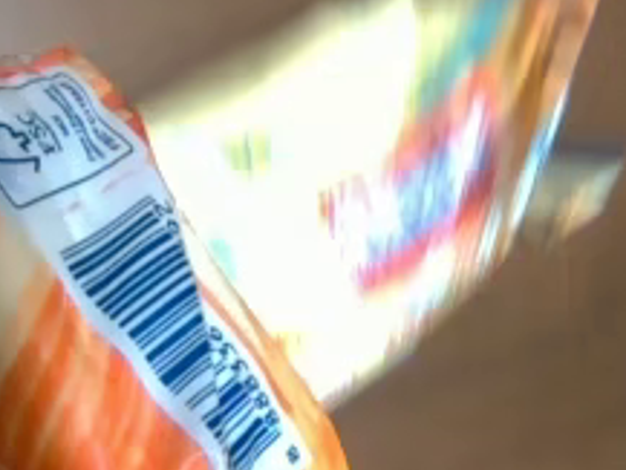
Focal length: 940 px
The camera sees the point at [315, 12] at a depth of 355 millimeters.
The point at [261, 59] is at a depth of 324 millimeters.
Of the two, the point at [578, 295] and the point at [512, 183], the farther is the point at [578, 295].
Seen from the camera, the point at [604, 304] lies further off than the point at [474, 206] by about 99 millimeters.
Going straight from the point at [315, 12] to the point at [512, 183] covers 96 millimeters.
Looking through the camera, the point at [165, 330] is about 78 millimeters away.
